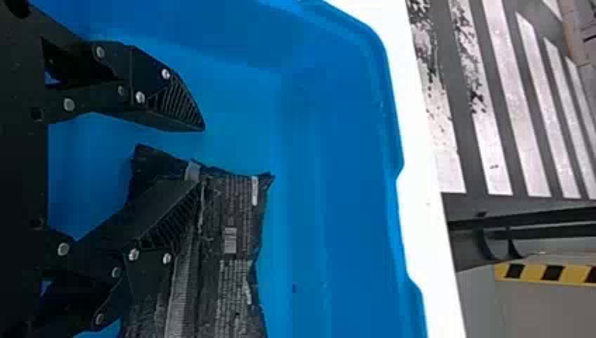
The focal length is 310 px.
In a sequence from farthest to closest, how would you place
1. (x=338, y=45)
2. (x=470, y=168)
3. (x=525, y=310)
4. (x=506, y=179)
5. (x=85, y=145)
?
1. (x=506, y=179)
2. (x=470, y=168)
3. (x=525, y=310)
4. (x=338, y=45)
5. (x=85, y=145)

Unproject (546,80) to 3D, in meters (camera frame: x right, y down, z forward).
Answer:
(2.960, -1.054, 3.680)

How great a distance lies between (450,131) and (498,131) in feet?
2.585

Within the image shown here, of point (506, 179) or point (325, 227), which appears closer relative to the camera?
point (325, 227)

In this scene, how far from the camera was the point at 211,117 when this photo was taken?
9.18 inches

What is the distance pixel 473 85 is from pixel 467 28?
0.572 metres

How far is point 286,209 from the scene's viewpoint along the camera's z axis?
0.821 ft

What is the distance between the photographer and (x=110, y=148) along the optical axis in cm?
18.9

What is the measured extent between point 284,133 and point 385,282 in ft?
0.469

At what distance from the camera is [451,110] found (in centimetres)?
210.3

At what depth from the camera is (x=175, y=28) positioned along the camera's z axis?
0.698 feet

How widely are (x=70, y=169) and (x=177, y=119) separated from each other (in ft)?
0.222

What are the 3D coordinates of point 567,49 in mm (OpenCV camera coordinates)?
(4151, -1846, 4760)

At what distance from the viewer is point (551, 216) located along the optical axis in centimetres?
112.5

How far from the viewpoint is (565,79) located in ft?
14.015

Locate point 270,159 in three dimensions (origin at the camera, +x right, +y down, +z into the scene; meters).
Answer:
(-0.027, -0.006, 0.253)

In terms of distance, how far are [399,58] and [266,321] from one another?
0.349 meters

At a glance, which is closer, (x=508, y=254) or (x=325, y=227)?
(x=325, y=227)

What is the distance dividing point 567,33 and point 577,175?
9.511 ft

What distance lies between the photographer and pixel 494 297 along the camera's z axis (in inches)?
72.98

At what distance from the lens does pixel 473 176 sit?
6.775ft

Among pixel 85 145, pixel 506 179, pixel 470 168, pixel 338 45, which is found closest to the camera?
pixel 85 145

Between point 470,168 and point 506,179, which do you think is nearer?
point 470,168
